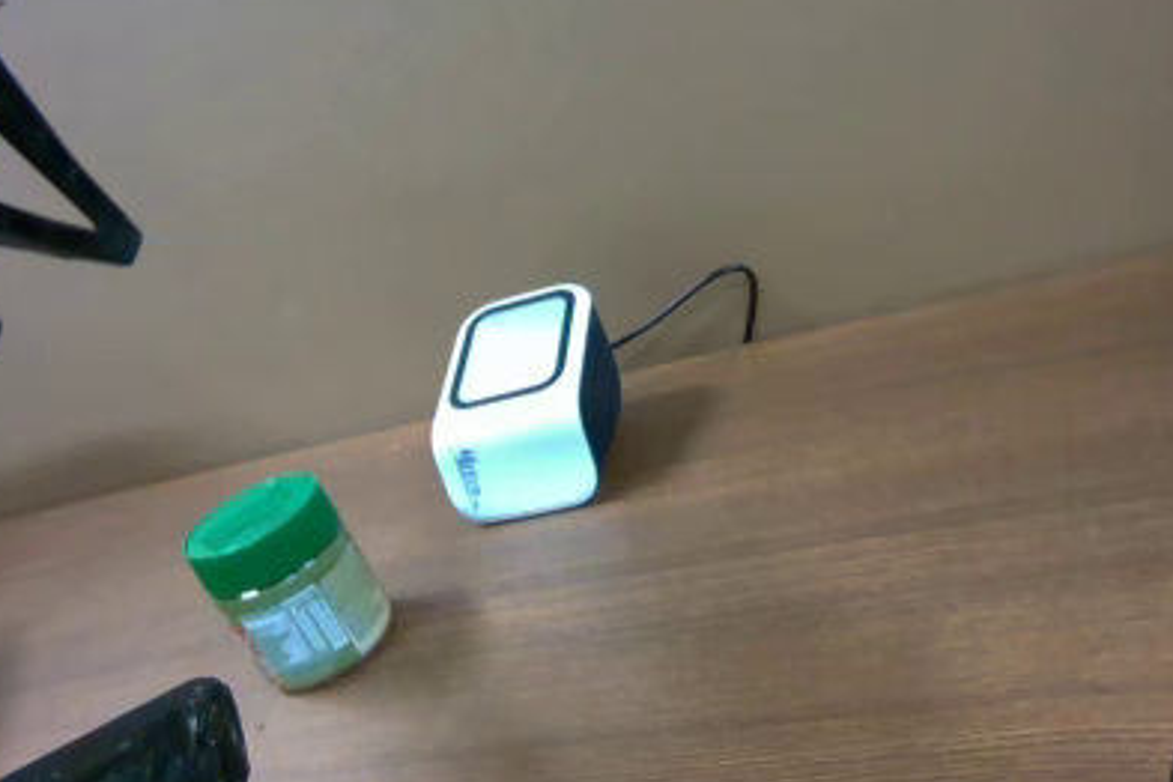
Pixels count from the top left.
- Swiping on a touchscreen showing this image from the white barcode scanner straight over to the green-lidded jar, would the swipe go right or left?
Options: right | left
- left
- A person facing the same way as the camera: which side of the green-lidded jar is the white barcode scanner on for them, left or right?
Options: left | right
- right
